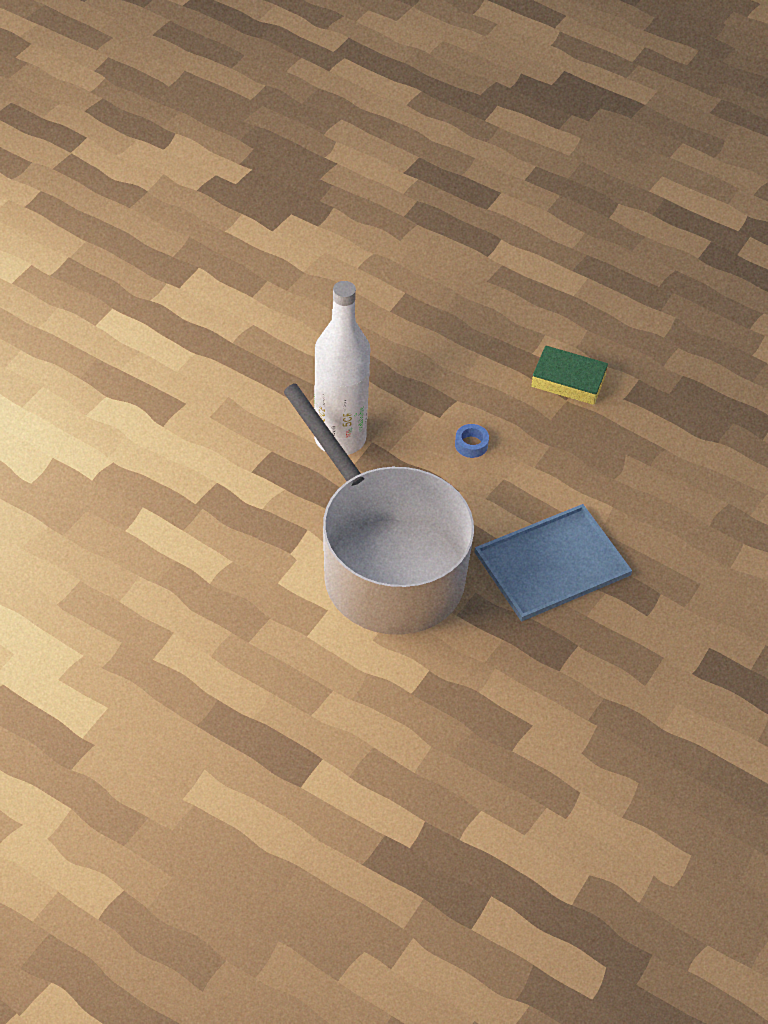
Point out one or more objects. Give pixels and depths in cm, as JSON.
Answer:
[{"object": "sponge", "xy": [569, 375], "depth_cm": 266.2}]

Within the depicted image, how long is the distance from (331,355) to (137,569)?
395 mm

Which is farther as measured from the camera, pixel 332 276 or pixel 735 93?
pixel 735 93

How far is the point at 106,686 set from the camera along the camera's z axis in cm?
233.6

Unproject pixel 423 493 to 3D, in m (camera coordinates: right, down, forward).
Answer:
(0.054, -0.025, 2.460)

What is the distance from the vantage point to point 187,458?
2576mm

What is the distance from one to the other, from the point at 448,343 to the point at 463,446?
22.1cm

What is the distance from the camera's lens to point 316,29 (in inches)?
125.56

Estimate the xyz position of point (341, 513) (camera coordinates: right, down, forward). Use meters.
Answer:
(-0.058, 0.002, 2.447)

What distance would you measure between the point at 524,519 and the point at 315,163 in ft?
2.621

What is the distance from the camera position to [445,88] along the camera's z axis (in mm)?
3103

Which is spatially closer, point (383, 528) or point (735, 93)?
point (383, 528)

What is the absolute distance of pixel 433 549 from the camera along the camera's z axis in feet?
8.161

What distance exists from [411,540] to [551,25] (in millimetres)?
1196

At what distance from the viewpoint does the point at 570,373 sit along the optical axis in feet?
8.743

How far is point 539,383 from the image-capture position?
2.672 m

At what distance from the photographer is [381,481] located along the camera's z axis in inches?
96.38

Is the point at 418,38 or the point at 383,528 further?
the point at 418,38
